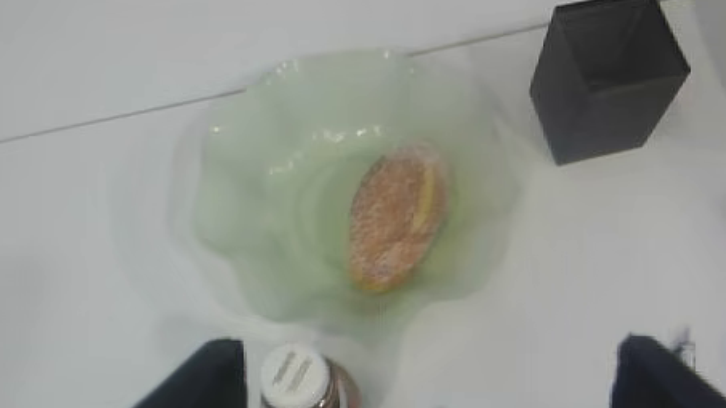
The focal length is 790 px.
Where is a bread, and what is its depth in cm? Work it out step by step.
Pixel: (401, 200)
Endpoints: (359, 287), (430, 146)
Apparent span = √((430 − 359)² + (287 − 146)²) = 158 px
Physical span ≈ 11.0 cm
Distance = focal length × physical span / apparent span = 790 × 11.0 / 158 = 55.0 cm
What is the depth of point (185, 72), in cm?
63.0
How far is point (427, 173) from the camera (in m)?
0.530
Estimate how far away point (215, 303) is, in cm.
55.0
